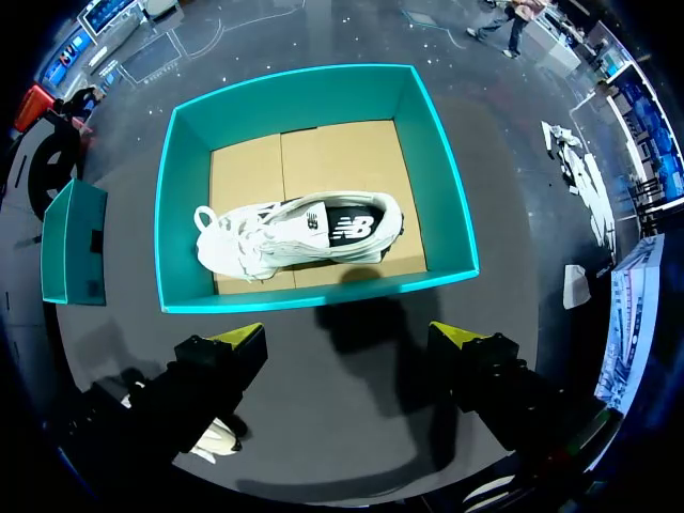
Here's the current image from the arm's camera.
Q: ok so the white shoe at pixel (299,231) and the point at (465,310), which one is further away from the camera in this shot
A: Probably the point at (465,310).
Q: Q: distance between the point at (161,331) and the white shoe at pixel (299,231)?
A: Somewhere around 0.376 m.
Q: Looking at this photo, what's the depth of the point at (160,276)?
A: The camera is 0.200 m from the point at (160,276).
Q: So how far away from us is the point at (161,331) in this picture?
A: The point at (161,331) sits about 0.317 m away.
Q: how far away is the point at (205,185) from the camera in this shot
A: Around 0.337 m.
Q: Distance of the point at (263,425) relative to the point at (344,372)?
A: Approximately 0.204 m.
